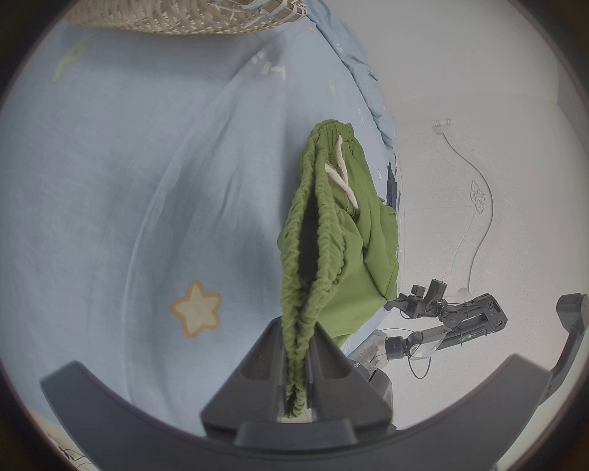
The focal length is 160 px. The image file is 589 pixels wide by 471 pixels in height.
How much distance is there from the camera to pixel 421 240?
817mm

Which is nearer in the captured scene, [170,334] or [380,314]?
[170,334]

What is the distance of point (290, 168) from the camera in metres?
0.16

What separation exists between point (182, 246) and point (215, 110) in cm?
10.4

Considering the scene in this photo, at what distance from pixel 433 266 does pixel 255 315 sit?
104.6 cm

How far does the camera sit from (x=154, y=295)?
0.07 meters

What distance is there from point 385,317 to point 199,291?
0.81 meters

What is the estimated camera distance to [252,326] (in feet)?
0.40

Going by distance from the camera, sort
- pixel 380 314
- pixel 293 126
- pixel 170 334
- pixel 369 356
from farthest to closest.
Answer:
pixel 380 314 → pixel 369 356 → pixel 293 126 → pixel 170 334

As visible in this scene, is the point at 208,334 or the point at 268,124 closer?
the point at 208,334

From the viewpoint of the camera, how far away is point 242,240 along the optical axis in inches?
4.70

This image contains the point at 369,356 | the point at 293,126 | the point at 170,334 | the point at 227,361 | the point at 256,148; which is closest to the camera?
the point at 170,334

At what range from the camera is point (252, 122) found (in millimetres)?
122

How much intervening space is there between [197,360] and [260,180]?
15.0cm

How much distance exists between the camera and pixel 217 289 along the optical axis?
0.10m

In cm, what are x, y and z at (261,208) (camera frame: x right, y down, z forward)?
(-2.8, -2.4, 13.5)

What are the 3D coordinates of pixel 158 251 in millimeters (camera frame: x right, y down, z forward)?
(-78, 9, 74)

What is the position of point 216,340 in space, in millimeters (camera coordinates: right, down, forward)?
(-57, 76, 95)

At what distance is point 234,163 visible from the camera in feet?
0.37

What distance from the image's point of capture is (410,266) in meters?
0.82

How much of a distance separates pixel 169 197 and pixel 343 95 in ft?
1.47

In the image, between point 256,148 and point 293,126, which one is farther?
point 293,126

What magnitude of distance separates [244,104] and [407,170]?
4.180ft
